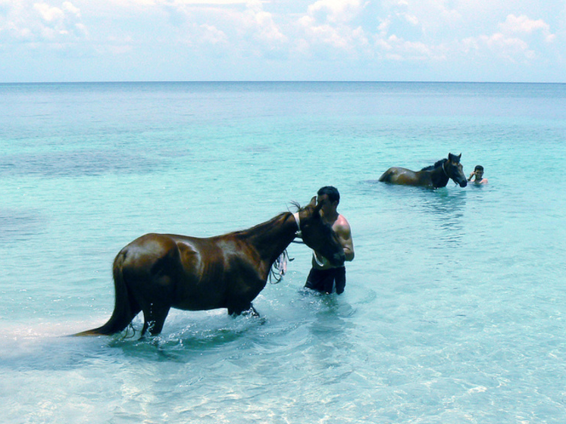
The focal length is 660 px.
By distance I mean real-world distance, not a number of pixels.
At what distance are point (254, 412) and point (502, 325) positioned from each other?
3585 millimetres

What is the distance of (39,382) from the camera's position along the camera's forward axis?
662cm

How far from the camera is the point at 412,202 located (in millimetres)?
16418

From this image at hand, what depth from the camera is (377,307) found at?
8.77 m

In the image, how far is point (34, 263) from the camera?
36.7 feet

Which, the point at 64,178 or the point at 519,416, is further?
the point at 64,178

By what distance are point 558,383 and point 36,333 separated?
5.84m

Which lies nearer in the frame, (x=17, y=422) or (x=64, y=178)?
(x=17, y=422)

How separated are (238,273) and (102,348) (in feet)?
5.58

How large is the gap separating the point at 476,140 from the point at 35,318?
30.6 meters

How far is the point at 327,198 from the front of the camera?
24.5 ft

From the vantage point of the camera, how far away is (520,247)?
38.7 feet

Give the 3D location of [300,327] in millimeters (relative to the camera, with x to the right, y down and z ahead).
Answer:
(212, 1388, 7953)

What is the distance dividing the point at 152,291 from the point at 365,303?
331cm

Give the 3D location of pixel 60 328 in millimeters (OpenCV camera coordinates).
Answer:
(-2678, 1411, 8128)

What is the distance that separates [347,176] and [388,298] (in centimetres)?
1240

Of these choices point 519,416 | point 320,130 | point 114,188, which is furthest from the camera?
point 320,130

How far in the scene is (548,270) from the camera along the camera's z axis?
10.3 m

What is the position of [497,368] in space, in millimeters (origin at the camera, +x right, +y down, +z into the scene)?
(2240, 1634, 6812)

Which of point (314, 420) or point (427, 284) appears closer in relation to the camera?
point (314, 420)

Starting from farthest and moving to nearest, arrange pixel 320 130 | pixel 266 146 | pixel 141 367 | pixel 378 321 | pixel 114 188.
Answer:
pixel 320 130, pixel 266 146, pixel 114 188, pixel 378 321, pixel 141 367

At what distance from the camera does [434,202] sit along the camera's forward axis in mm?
16451

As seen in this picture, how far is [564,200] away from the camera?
16.6 meters
